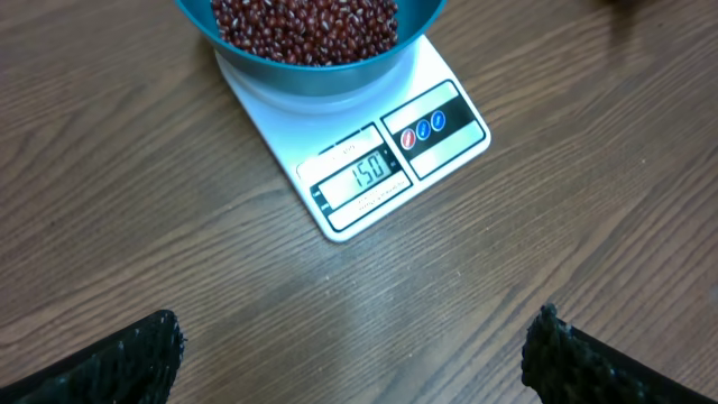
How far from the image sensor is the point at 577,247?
0.288 metres

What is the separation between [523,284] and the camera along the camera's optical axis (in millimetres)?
277

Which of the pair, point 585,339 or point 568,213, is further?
point 568,213

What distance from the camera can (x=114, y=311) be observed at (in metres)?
0.243

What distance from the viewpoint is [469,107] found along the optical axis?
0.285m

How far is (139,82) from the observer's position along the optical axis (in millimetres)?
281

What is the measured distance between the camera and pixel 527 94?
31.5 cm

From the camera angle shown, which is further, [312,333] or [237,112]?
[237,112]

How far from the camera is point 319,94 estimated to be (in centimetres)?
23.3

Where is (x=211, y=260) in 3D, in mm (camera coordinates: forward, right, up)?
(257, -105, -41)

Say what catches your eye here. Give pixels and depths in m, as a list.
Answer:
- scale [442, 77]: 0.284 m

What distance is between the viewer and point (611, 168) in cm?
30.7

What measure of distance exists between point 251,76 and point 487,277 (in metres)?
0.217

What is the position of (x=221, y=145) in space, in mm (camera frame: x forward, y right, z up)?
(276, -106, 44)

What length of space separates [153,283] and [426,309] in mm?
193

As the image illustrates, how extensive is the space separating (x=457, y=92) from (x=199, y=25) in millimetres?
187

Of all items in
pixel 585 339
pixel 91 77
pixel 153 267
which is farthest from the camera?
pixel 91 77

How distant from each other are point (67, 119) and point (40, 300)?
0.130 meters
